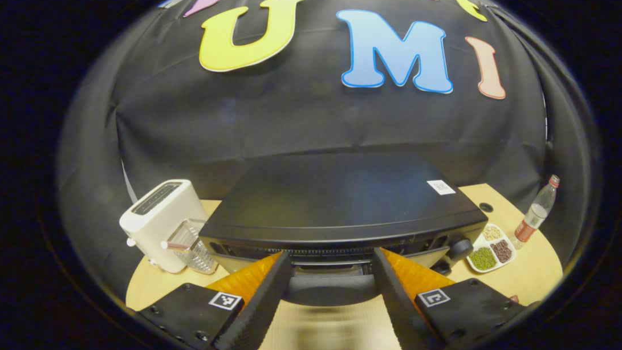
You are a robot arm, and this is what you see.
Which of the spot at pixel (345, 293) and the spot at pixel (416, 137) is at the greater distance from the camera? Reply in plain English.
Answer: Farther: the spot at pixel (416, 137)
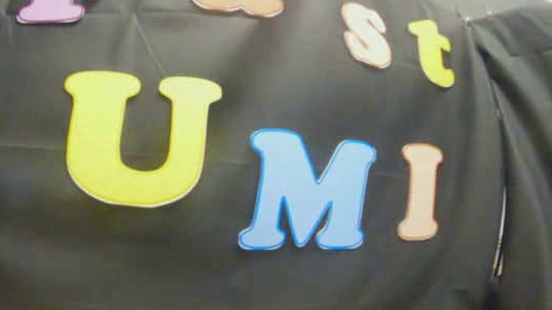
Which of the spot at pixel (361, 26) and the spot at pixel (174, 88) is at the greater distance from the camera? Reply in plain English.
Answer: Farther: the spot at pixel (361, 26)
